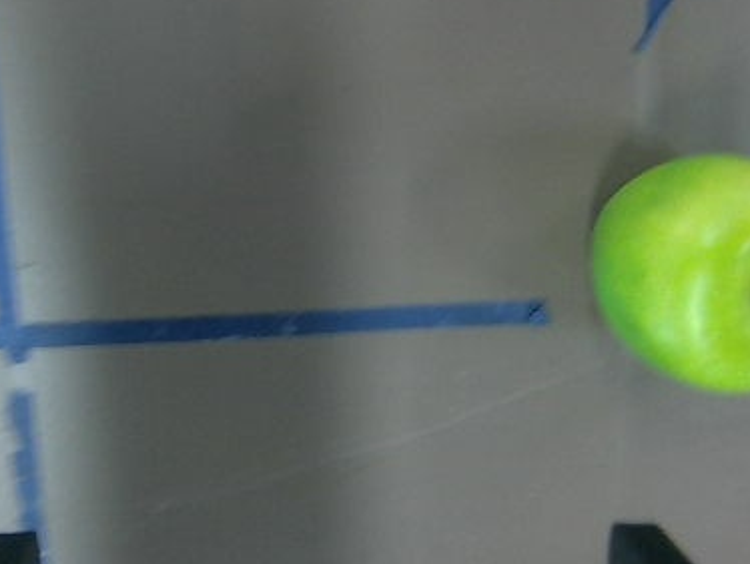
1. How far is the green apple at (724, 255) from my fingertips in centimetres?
Around 20.6 cm, I'd say.
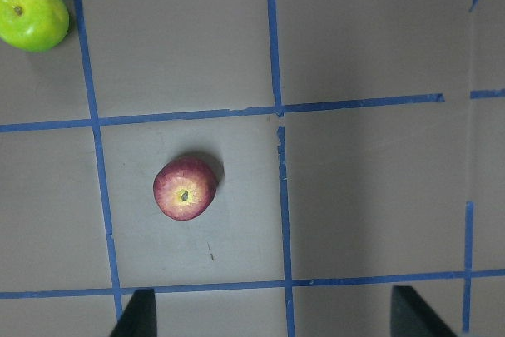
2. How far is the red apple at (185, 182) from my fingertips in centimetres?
Around 30.0 cm, I'd say.
